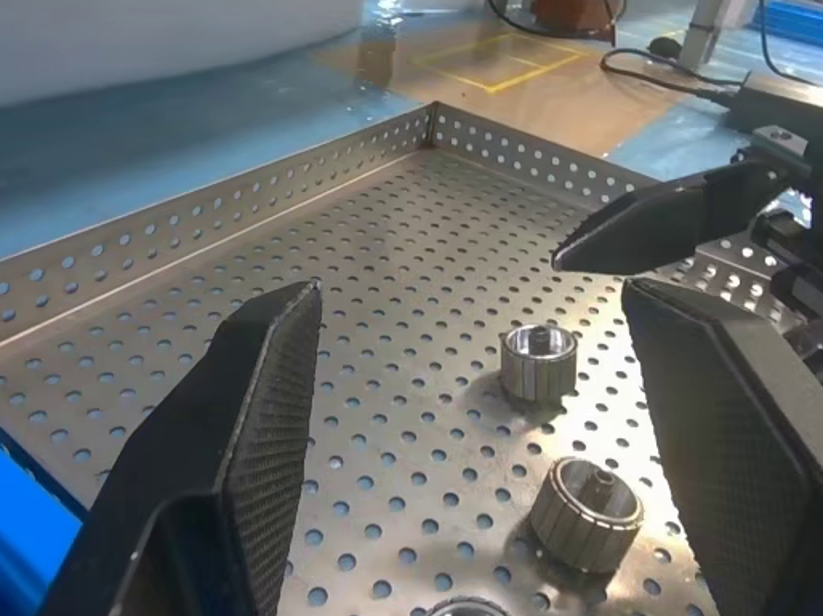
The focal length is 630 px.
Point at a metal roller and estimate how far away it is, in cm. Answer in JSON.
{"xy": [586, 514], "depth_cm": 21.0}
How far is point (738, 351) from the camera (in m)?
0.074
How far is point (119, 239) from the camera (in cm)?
31.5
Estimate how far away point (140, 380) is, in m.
0.273
